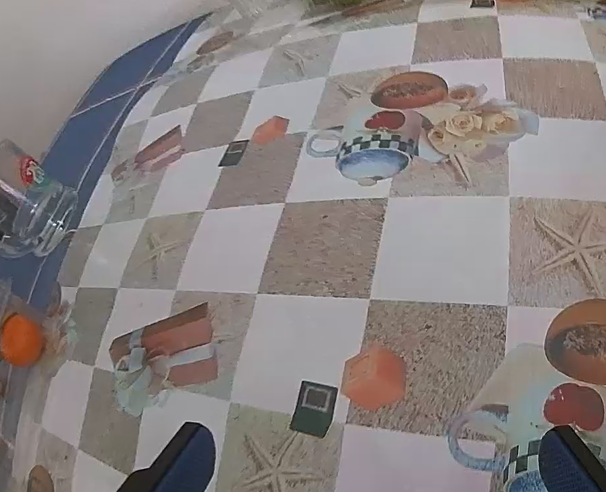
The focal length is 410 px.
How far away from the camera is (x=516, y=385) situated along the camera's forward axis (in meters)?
0.147

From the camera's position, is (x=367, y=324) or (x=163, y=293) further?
(x=163, y=293)

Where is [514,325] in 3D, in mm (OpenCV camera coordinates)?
(91, 33, 160)

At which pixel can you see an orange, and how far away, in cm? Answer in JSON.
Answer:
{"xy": [19, 339], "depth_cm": 29.1}

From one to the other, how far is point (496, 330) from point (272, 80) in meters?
0.272

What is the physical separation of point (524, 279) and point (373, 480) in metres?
0.113

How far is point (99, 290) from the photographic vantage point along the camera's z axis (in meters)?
0.305

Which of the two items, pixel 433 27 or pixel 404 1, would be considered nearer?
pixel 433 27

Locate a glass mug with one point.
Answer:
[23,213]

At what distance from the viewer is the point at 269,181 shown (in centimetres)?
27.3

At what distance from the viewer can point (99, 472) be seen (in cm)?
22.1

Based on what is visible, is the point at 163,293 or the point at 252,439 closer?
the point at 252,439

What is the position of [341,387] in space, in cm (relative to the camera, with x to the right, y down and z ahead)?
(1.7, 6.4, 18.0)

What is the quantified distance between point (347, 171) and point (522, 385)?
0.516 feet

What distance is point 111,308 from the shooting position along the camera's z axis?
28.6 centimetres

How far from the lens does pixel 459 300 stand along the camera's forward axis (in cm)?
17.8

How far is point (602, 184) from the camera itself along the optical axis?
17.2 centimetres

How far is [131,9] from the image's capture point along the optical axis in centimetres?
55.9

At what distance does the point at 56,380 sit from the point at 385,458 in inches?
10.74
